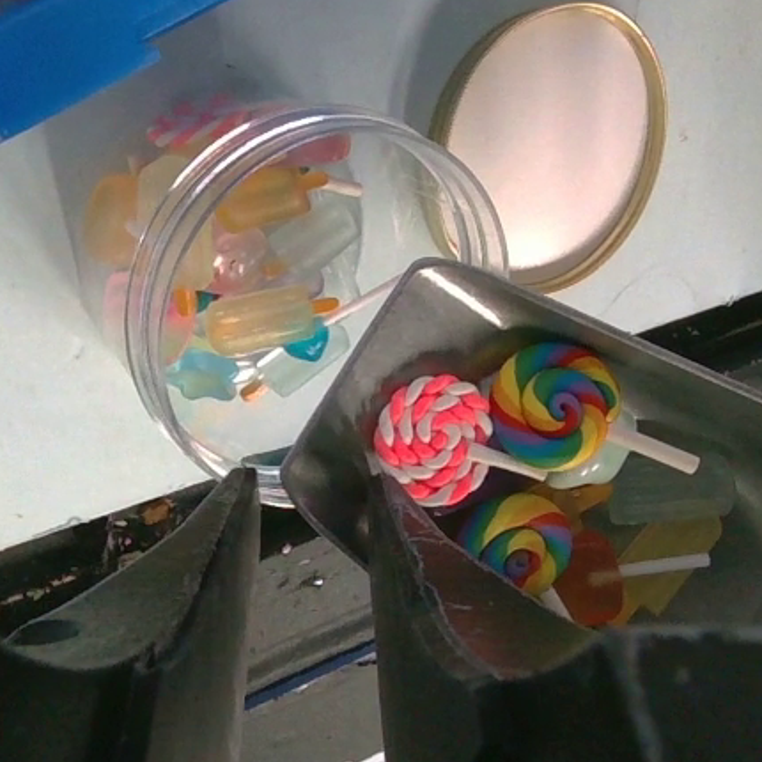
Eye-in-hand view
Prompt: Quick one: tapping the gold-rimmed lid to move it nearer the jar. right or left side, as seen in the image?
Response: right

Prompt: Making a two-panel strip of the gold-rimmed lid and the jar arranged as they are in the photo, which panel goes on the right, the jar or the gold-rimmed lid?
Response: the gold-rimmed lid

